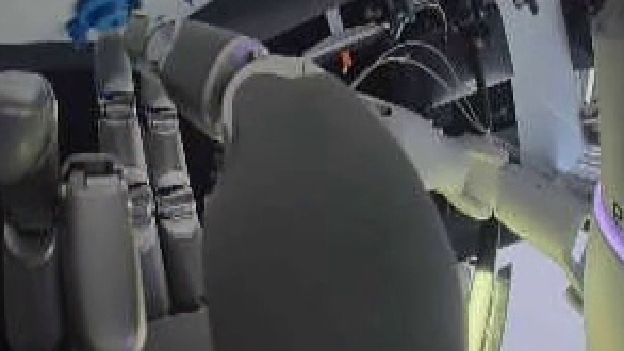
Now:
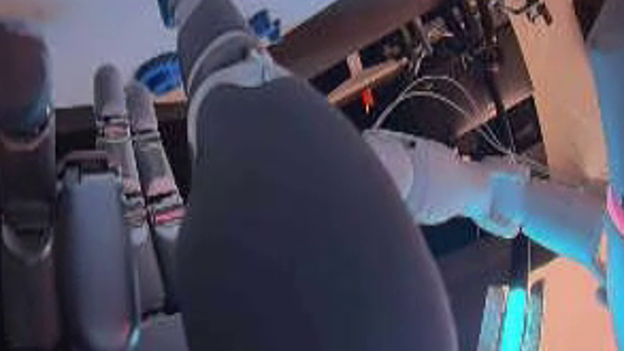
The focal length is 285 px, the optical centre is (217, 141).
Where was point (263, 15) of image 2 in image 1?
out of view
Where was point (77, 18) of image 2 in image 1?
out of view
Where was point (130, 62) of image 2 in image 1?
out of view
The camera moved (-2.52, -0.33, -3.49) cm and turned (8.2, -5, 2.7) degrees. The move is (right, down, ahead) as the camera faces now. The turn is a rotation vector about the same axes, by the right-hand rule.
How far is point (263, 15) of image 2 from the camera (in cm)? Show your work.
Match in image 1: out of view, so can't triangulate
Estimated depth ≈ 26.4 cm
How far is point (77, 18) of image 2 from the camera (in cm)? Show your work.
Match in image 1: out of view, so can't triangulate
Estimated depth ≈ 17.1 cm
